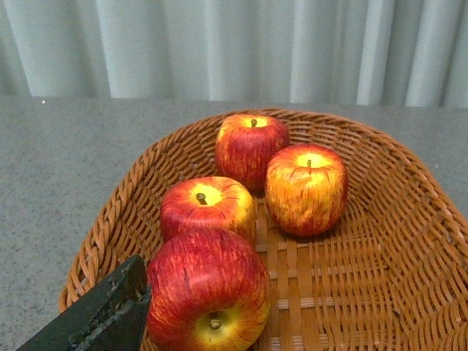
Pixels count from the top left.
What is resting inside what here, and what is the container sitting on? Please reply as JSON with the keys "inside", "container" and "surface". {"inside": "apples", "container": "wicker basket", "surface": "grey speckled surface"}
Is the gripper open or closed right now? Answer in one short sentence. I can't tell, because only a dark part at the lower left is visible.
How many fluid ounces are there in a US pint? 16 US fluid ounces
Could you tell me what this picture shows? A woven wicker basket holding red and yellow apples sits on a grey speckled surface in front of a pale curtain-like backdrop, with a dark object poking in at the lower left.
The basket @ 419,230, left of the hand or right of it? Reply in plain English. Aligning the TCP with the basket @ 419,230 requires a shift to the right.
